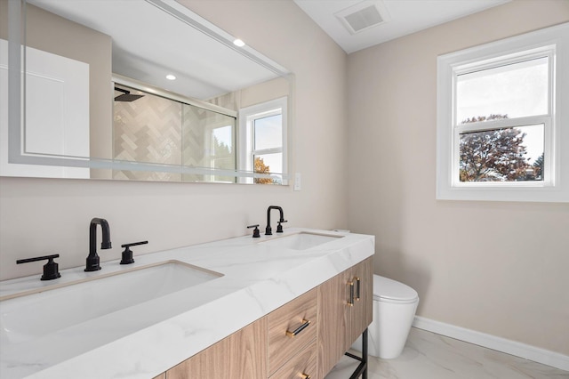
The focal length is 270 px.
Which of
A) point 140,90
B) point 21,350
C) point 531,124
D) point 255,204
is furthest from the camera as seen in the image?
point 531,124

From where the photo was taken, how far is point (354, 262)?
1.30 metres

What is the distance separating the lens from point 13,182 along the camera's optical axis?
0.77m

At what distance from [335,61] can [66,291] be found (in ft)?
8.20

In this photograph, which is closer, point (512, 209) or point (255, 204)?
point (255, 204)

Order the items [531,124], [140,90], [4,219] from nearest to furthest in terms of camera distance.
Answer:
[4,219] → [140,90] → [531,124]

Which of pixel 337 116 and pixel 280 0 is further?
pixel 337 116

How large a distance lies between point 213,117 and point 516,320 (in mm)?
2437

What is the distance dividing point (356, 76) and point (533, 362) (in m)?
2.60

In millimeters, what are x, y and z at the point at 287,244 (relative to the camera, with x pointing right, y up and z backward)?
(18, -317, -1564)

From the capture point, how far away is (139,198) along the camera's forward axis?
105 centimetres

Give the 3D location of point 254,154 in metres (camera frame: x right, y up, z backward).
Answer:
(-0.18, 0.21, -1.59)

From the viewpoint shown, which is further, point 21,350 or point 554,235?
point 554,235

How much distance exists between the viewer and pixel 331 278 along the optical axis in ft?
3.66

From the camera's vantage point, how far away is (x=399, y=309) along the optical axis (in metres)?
1.74

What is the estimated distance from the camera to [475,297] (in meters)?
2.06

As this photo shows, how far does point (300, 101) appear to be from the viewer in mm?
1966

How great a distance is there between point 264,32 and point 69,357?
1.77 m

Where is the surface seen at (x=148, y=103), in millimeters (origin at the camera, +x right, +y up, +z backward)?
(-540, 339, -1068)

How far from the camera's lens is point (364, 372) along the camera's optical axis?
1635 mm

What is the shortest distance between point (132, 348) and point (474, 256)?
2.35m

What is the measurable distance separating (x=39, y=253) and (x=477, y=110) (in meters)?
2.74

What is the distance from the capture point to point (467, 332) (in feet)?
6.77
